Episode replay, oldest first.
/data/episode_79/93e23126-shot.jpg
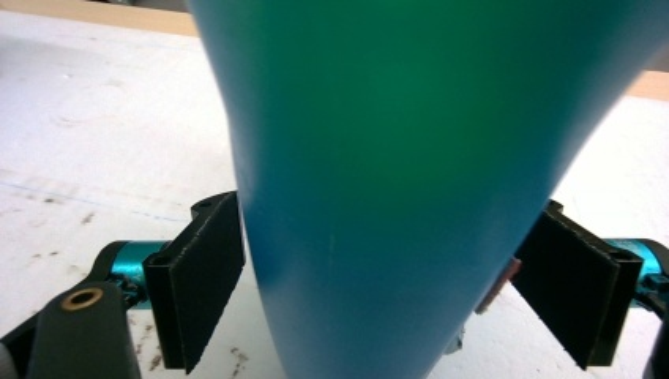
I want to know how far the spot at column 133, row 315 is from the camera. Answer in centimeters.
15.5

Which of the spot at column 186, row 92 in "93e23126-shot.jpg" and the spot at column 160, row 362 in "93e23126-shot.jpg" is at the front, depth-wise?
spot at column 160, row 362 in "93e23126-shot.jpg"

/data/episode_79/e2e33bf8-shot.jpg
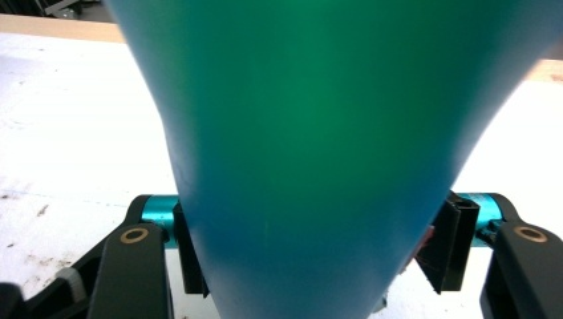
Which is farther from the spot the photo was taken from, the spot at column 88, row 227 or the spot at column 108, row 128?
spot at column 108, row 128

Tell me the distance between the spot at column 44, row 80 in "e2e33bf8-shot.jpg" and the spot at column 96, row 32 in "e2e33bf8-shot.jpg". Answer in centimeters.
13.2

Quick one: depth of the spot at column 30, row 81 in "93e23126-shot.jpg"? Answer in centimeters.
28.6

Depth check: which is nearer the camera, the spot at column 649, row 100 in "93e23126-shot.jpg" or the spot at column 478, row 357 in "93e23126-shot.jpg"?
spot at column 478, row 357 in "93e23126-shot.jpg"

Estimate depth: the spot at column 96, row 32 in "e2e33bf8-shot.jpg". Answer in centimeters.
37.6

